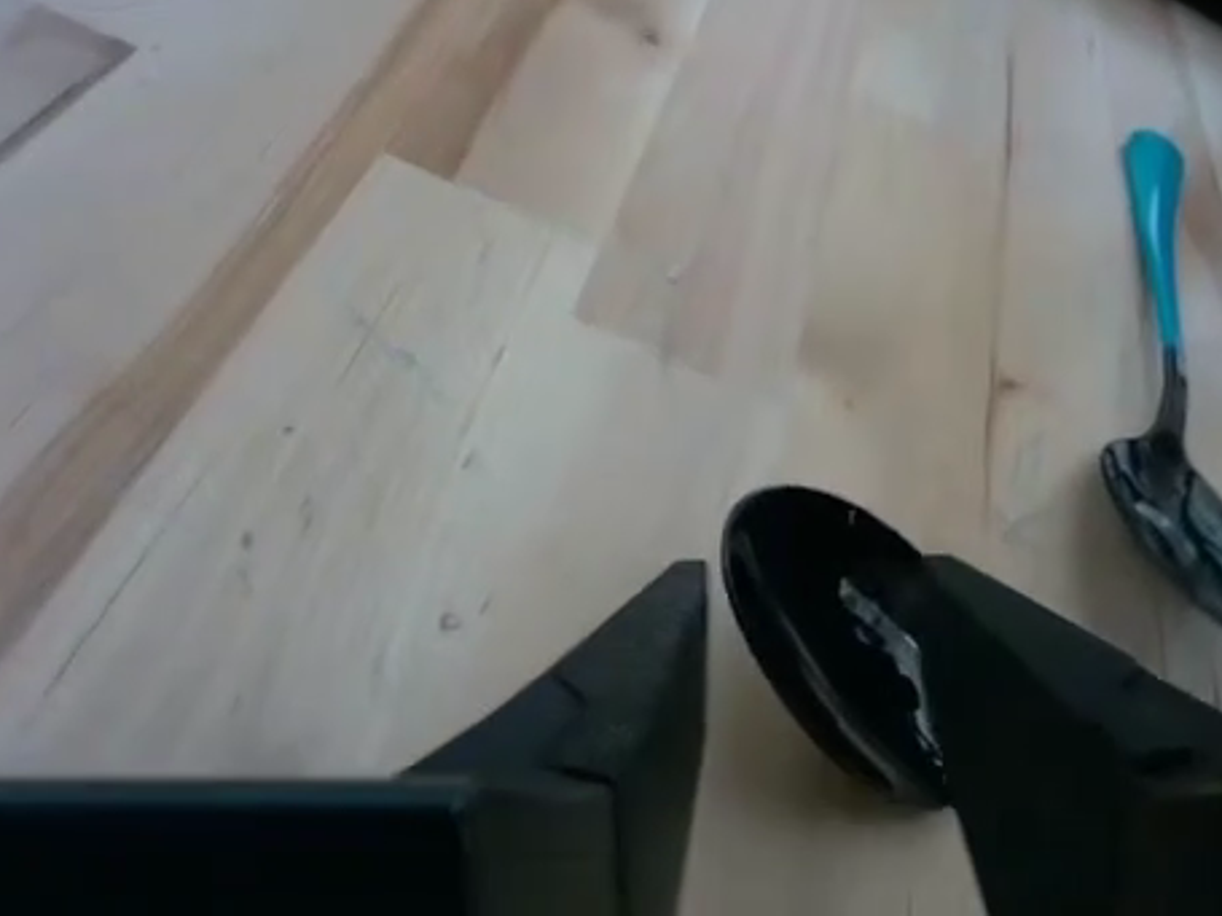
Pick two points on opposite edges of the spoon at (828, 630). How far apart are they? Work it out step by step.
True size ≈ 3.8 cm
Endpoints: (815, 491), (842, 766)
Size in the image = √((842 - 815)² + (766 - 491)²) = 276 px
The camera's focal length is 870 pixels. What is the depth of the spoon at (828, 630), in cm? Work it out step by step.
Depth = focal length × true size / size in the image = 870 × 3.8 / 276 = 12.0 cm
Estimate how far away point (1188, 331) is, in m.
0.235
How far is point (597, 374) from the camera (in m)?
0.153
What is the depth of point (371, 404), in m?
0.134
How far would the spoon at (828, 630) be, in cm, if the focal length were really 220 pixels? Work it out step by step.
Depth = focal length × true size / size in the image = 220 × 3.8 / 276 = 3.0 cm
